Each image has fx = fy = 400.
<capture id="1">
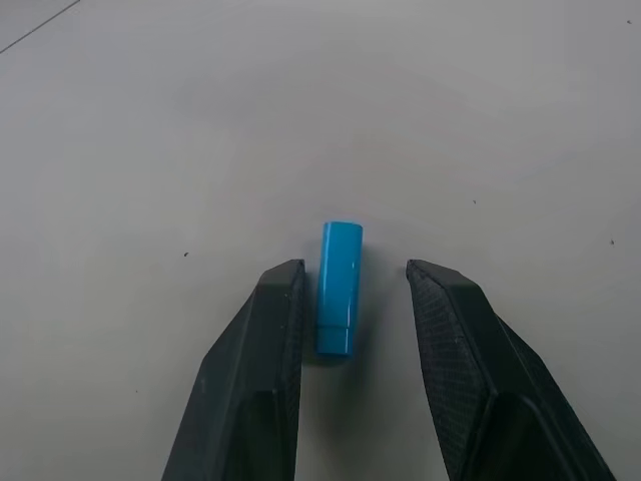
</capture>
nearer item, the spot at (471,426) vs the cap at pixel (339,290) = spot at (471,426)
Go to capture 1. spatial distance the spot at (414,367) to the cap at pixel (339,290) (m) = 0.025
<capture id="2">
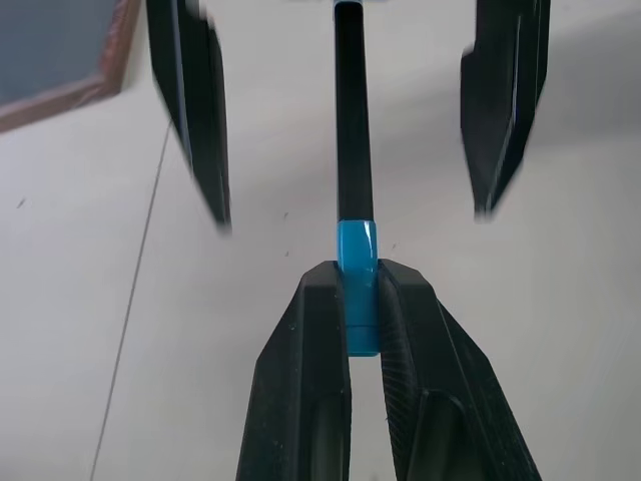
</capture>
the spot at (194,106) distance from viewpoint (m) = 0.097
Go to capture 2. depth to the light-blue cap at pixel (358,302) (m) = 0.094
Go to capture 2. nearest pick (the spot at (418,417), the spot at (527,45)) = spot at (418,417)
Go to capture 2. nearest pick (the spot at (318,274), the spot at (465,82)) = spot at (318,274)
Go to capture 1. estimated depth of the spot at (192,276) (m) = 0.101
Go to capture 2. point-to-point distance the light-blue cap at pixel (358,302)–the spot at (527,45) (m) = 0.075
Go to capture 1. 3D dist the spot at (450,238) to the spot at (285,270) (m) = 0.044
